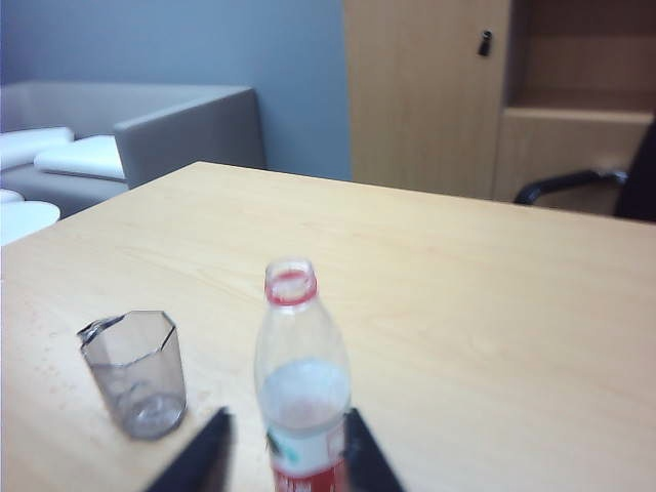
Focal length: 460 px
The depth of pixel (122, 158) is 1835 millimeters.
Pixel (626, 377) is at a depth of 486 millimeters.
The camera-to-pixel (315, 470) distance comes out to 302 millimeters.
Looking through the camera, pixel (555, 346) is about 534 millimeters away.
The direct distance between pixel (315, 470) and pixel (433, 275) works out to 426 millimeters.
